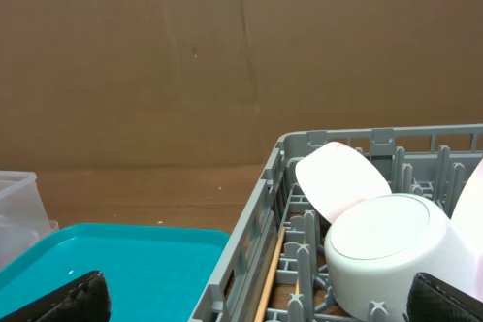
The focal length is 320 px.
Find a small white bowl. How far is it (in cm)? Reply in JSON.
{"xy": [392, 239], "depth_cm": 22.5}
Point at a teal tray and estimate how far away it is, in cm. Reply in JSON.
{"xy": [155, 261], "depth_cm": 40.1}
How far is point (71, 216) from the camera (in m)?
0.544
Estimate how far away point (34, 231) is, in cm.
45.3
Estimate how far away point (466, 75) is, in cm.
49.7
